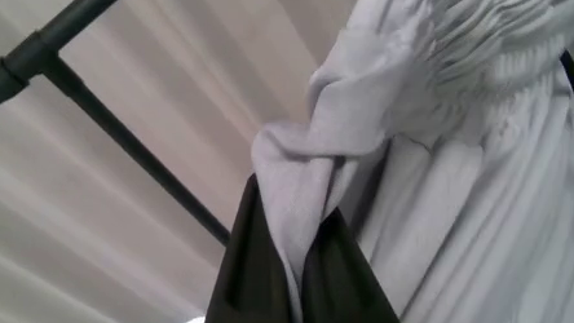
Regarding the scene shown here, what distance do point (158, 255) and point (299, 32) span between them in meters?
0.80

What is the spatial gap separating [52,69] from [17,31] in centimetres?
54.1

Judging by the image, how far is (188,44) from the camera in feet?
3.48

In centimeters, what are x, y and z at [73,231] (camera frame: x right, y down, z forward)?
(-60.1, 19.6, 111.7)

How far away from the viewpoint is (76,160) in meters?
1.03

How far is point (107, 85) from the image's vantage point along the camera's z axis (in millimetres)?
1005

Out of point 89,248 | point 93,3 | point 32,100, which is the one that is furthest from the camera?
point 89,248

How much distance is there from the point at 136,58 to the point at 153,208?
1.432 ft

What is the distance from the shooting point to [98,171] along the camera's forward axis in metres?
1.07

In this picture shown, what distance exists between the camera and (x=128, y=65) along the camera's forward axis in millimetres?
1009

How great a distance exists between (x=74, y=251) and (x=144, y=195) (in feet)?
0.86

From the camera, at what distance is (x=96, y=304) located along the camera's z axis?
1.27 metres

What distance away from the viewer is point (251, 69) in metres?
1.18

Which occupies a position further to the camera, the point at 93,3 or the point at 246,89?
the point at 246,89

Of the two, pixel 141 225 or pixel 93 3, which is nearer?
pixel 93 3

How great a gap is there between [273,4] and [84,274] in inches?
37.32

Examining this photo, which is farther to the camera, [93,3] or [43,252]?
[43,252]

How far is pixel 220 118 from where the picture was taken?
119.6 centimetres

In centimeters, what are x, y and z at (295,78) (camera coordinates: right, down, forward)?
(2.0, -24.1, 125.4)

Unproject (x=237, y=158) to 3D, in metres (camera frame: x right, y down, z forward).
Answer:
(-0.155, -0.009, 1.282)

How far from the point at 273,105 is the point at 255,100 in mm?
61

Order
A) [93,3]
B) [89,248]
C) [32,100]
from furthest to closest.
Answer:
[89,248] > [32,100] > [93,3]

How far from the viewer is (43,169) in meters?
1.00
